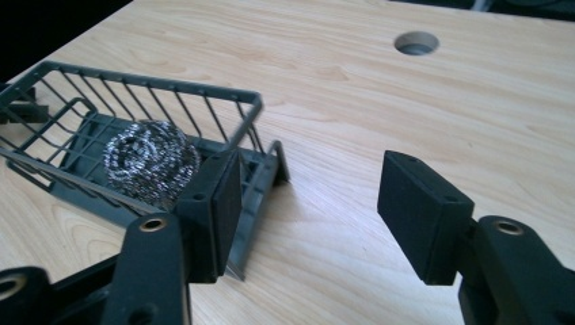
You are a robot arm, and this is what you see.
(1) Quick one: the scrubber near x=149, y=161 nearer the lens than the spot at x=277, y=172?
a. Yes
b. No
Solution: a. Yes
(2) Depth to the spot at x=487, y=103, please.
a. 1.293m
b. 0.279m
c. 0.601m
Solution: b. 0.279m
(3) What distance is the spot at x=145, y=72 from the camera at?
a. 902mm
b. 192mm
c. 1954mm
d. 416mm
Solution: d. 416mm
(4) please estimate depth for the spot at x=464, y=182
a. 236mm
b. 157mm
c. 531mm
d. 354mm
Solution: a. 236mm
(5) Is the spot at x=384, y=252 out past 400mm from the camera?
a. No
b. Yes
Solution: a. No
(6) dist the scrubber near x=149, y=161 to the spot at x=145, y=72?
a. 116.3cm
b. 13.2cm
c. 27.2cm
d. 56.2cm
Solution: c. 27.2cm
